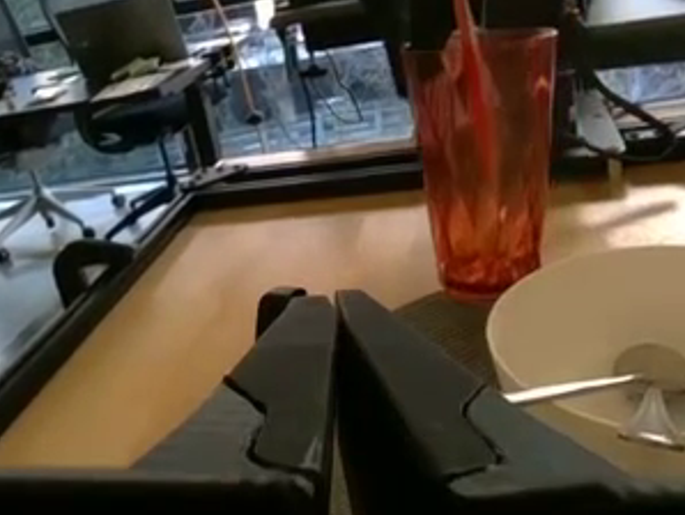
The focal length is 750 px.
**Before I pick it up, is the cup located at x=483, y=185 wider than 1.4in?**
yes

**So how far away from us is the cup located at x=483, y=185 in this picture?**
Depth: 18.3in.

